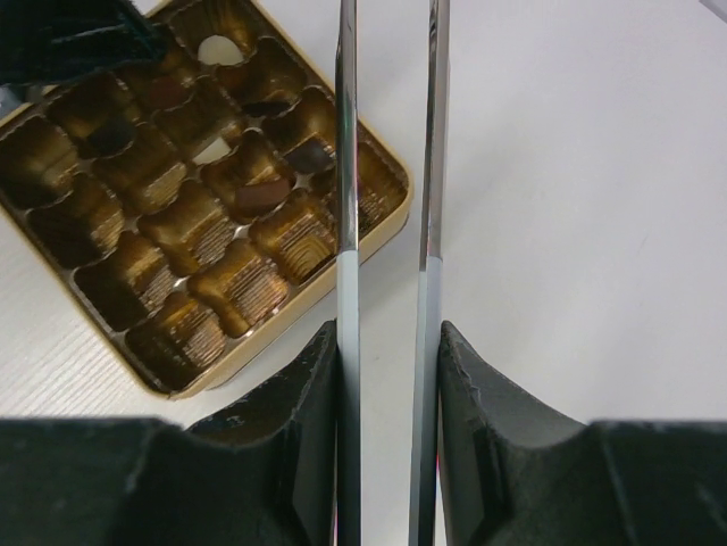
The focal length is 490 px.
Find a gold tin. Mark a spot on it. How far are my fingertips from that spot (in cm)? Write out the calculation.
Where the fingertips would meet: pixel (389, 330), depth ≈ 15.0 cm
Gold tin: pixel (155, 175), depth ≈ 29.5 cm
Ahead = object depth - fingertip depth = 29.5 - 15.0 = 14.5 cm
Right of the fingertips ≈ -14.3 cm
Down from the fingertips ≈ -7.6 cm
Distance = √(ahead² + right² + down²) = √(14.5² + (-14.3)² + (-7.6)²) = 21.7 cm
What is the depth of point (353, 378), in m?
0.118
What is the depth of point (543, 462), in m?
0.043
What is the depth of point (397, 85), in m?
0.381
